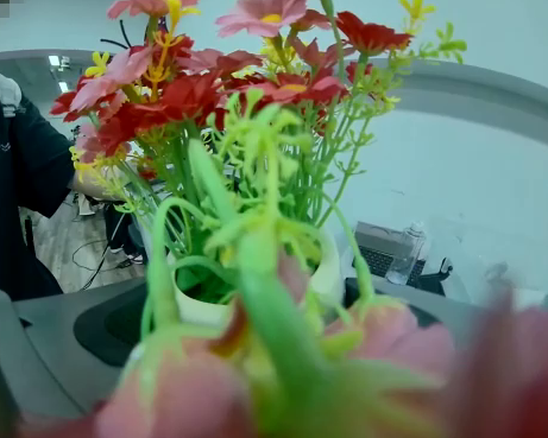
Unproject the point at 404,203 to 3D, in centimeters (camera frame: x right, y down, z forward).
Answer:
(57.2, -5.1, 70.6)

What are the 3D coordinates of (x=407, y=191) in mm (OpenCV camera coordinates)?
(576, -100, 687)

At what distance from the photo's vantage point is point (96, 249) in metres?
1.445

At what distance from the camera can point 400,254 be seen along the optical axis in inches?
17.96

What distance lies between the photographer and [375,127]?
680 mm

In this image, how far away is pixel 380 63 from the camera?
479mm

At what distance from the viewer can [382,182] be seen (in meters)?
0.738

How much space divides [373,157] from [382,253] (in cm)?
41.0

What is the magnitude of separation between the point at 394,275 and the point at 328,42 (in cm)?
88.4

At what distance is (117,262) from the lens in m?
1.389

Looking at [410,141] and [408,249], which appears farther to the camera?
[410,141]

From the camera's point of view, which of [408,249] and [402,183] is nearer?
[408,249]

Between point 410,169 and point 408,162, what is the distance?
31mm

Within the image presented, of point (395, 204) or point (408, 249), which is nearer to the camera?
point (408, 249)

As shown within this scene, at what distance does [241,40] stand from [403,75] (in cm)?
86.7

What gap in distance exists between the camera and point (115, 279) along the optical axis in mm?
1228

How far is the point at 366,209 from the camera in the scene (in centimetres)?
81.0

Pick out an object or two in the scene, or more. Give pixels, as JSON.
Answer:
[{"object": "pot", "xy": [329, 273]}]
